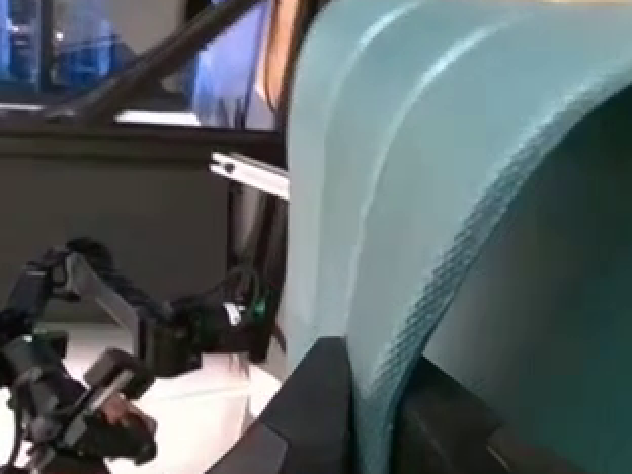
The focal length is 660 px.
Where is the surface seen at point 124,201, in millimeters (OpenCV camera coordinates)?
(-931, -171, 3174)

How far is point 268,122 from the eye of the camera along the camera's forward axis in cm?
73.5

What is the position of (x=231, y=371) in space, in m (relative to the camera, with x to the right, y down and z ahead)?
(-0.415, 0.666, 3.217)

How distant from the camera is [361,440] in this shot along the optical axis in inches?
3.31

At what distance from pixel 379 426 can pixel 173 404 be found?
324.7 cm

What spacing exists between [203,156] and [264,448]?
0.584m

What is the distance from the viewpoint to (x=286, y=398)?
0.081 meters

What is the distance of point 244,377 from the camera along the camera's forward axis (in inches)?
127.82

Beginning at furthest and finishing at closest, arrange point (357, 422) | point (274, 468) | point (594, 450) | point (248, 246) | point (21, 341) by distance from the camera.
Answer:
1. point (248, 246)
2. point (21, 341)
3. point (594, 450)
4. point (357, 422)
5. point (274, 468)

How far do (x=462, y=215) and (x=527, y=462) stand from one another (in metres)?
0.028

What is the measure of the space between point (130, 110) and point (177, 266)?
2632mm

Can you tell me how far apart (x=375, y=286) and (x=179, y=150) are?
54.8 centimetres

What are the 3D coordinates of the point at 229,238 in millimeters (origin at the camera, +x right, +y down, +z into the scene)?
(-431, 7, 3280)

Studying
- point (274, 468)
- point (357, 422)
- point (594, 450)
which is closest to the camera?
point (274, 468)

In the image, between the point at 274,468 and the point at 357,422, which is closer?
the point at 274,468

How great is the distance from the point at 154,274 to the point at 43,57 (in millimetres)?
1266

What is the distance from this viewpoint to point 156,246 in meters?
3.150

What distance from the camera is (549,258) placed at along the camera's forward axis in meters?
0.146

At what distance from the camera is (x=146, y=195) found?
3.223m

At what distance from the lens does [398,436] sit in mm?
81

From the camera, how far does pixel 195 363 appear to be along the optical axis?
2.535 feet

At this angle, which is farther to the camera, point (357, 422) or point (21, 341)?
point (21, 341)

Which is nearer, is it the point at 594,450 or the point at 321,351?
the point at 321,351
